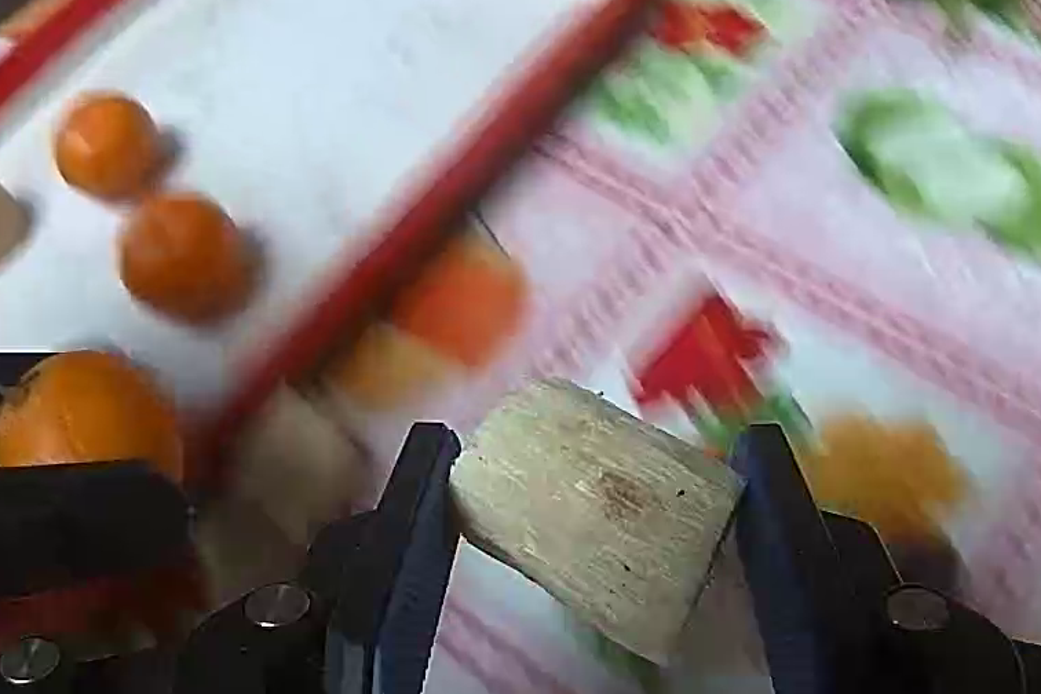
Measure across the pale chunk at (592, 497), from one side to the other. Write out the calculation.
Real size ≈ 2.5 cm
Opposite edges: (545, 592), (634, 416)
Size in pixels = √((634 - 545)² + (592 - 416)²) = 197 px
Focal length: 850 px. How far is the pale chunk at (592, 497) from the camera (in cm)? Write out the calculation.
Depth = focal length × real size / size in pixels = 850 × 2.5 / 197 = 10.8 cm
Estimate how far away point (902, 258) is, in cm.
22.1
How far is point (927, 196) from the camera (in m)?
0.233
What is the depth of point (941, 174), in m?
0.238
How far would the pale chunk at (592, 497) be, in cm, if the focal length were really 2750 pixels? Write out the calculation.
Depth = focal length × real size / size in pixels = 2750 × 2.5 / 197 = 34.9 cm
